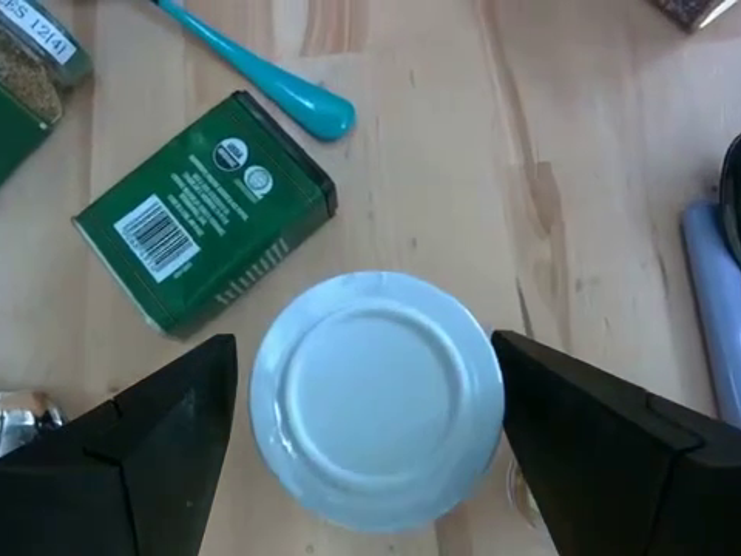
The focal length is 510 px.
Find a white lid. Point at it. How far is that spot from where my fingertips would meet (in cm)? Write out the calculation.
Where the fingertips would meet: pixel (376, 361), depth: about 10.9 cm
White lid: pixel (374, 397), depth: about 8.7 cm
Ahead = object depth - fingertip depth = 8.7 - 10.9 = -2.2 cm
Right of the fingertips: about -0.2 cm
Down from the fingertips: about 0.3 cm
Total distance = sqrt(ahead^2 + right^2 + down^2) = sqrt((-2.2)^2 + (-0.2)^2 + 0.3^2) = 2.2 cm
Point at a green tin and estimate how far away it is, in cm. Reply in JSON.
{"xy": [206, 209], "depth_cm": 18.2}
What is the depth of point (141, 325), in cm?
20.3
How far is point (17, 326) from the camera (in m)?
0.207
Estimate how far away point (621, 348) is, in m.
0.187
